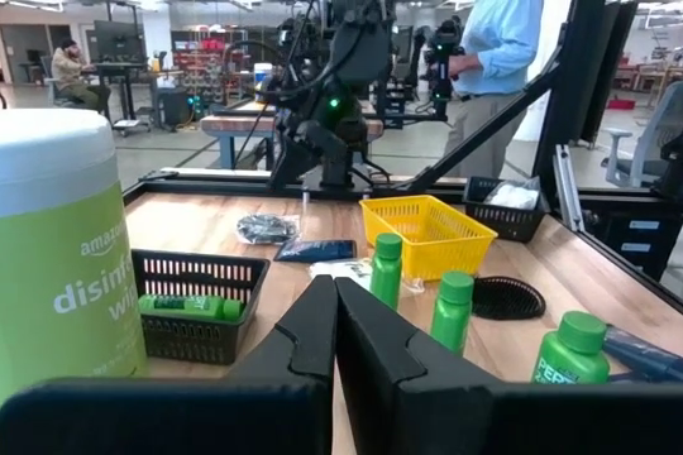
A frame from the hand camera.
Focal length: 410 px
Consider two statements: the cap at (581, 330) is to the right of the small green bottle at (387, 263), and the cap at (581, 330) is to the left of the small green bottle at (387, 263). Which statement holds, the first claim or the second claim?

the first claim

If a crop box centered on the cap at (581, 330) were slid until it was centered on the small green bottle at (387, 263), would it slide right or left?

left

If someone denied that the cap at (581, 330) is farther from the camera than the small green bottle at (387, 263), would they be wrong or right?

right

